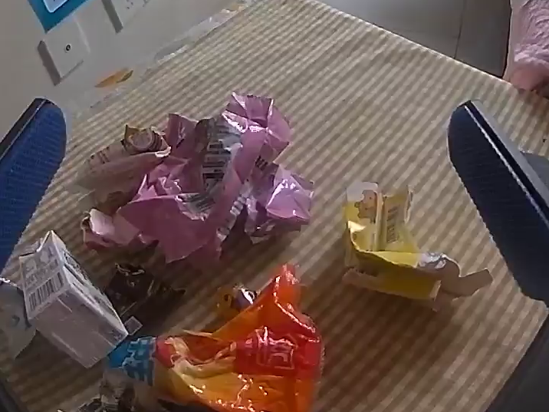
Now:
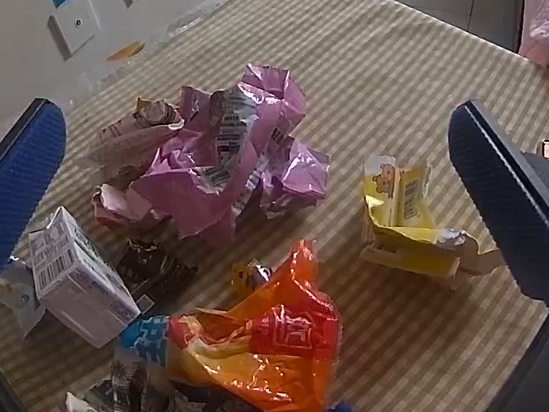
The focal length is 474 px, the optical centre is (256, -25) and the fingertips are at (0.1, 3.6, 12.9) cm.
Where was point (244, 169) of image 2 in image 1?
[229, 196]
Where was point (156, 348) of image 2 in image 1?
[143, 368]
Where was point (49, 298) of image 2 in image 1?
[39, 320]
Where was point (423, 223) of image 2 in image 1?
[405, 247]
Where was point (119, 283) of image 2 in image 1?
[108, 306]
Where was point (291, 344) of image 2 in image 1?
[274, 365]
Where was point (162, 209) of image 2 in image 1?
[149, 234]
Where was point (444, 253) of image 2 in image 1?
[425, 276]
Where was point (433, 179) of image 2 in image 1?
[416, 204]
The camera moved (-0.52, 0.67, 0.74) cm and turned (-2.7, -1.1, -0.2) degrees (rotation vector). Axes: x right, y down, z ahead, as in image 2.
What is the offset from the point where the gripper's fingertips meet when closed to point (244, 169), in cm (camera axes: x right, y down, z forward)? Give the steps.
In image 1: (229, 196)
Lens distortion: too large to triangulate
Depth ~ 29.2 cm
Right of the camera ~ -0.7 cm
Down from the camera ~ 12.8 cm
From the fingertips = (right, down, depth) - fingertips = (-0.7, 12.8, 29.2) - (0.1, 3.6, 12.9) = (-0.8, 9.2, 16.3) cm
Between the fingers? no
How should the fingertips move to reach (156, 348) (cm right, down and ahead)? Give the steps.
In image 1: (143, 368)
Lens distortion: too large to triangulate
Depth ~ 19.7 cm
Right of the camera ~ -5.6 cm
Down from the camera ~ 20.7 cm
From the fingertips = (right, down, depth) - fingertips = (-5.6, 20.7, 19.7) - (0.1, 3.6, 12.9) = (-5.7, 17.1, 6.8) cm
Between the fingers? no
